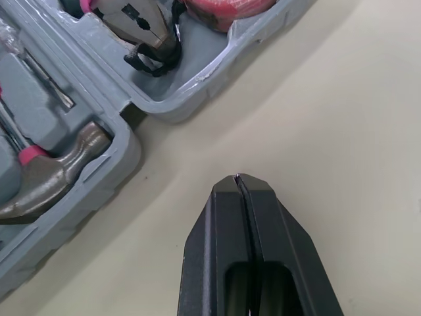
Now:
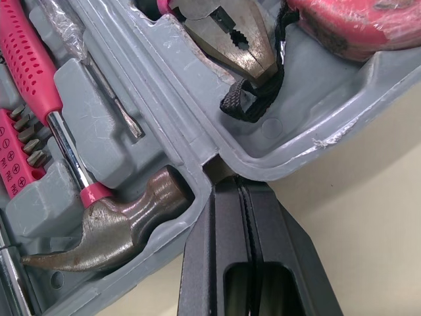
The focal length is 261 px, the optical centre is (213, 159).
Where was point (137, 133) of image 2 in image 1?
[70, 104]
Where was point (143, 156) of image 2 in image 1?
[75, 120]
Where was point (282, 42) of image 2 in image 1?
[177, 25]
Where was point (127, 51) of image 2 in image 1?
[57, 41]
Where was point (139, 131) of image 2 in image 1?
[71, 103]
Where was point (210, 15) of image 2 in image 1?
[122, 10]
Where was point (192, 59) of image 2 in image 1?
[109, 41]
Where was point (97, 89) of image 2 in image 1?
[33, 74]
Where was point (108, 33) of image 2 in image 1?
[41, 29]
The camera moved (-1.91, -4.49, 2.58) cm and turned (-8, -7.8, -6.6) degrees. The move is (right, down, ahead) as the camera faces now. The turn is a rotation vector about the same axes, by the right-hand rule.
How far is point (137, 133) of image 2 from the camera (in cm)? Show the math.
Match in image 1: (70, 104)
Lens distortion: small
Corrected for the turn = (70, 104) rotated by (8, 7.8, 6.6) degrees = (117, 55)
Parallax in y = 55 - 133 = -78 px
Pixels from centre = 55 - 159 = -104 px
Depth = (focal length · move down - pixels from centre · move ahead) / parallax = (261 · (-4.49) - (-104) · 2.58) / (-78) = (-1171.89 - (-268.32)) / (-78) = -903.57 / (-78) = 11.6 cm
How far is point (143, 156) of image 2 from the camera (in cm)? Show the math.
Match in image 1: (75, 120)
Lens distortion: small
Corrected for the turn = (75, 120) rotated by (8, 7.8, 6.6) degrees = (121, 72)
Parallax in y = 72 - 156 = -84 px
Pixels from centre = 72 - 159 = -87 px
Depth = (focal length · move down - pixels from centre · move ahead) / parallax = (261 · (-4.49) - (-87) · 2.58) / (-84) = (-1171.89 - (-224.46)) / (-84) = -947.43 / (-84) = 11.3 cm
